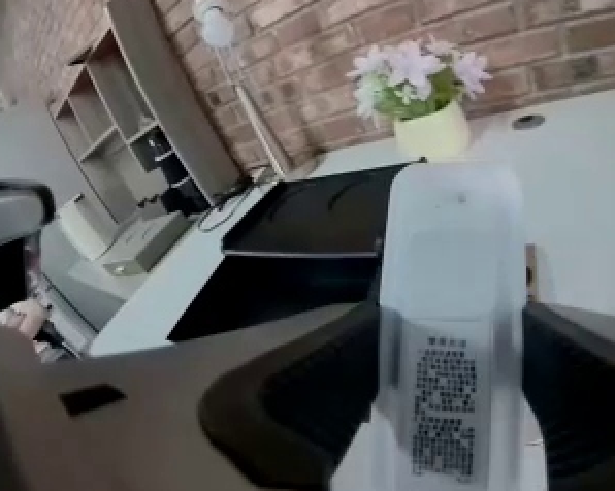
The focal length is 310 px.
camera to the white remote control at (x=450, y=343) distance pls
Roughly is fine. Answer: It's about 9 centimetres away.
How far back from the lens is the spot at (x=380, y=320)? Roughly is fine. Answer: Close to 10 centimetres.
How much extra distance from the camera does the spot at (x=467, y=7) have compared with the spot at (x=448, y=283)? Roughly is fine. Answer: 27 centimetres farther.
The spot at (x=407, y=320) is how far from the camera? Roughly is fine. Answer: The spot at (x=407, y=320) sits about 10 centimetres away.
